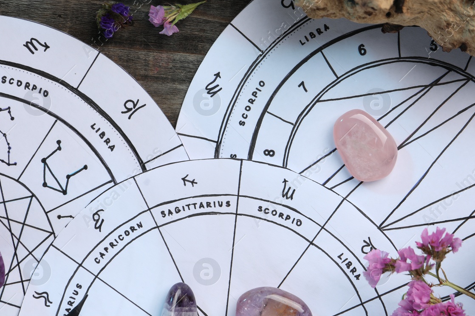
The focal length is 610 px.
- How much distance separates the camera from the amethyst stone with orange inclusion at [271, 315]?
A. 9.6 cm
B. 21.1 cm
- B.
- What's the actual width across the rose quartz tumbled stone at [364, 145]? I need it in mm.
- 19 mm
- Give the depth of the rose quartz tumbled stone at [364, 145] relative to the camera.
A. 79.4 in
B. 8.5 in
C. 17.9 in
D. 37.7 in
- B.
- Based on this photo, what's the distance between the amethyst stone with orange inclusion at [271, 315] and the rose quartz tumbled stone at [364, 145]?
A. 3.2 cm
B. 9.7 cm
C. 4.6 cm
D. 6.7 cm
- D.
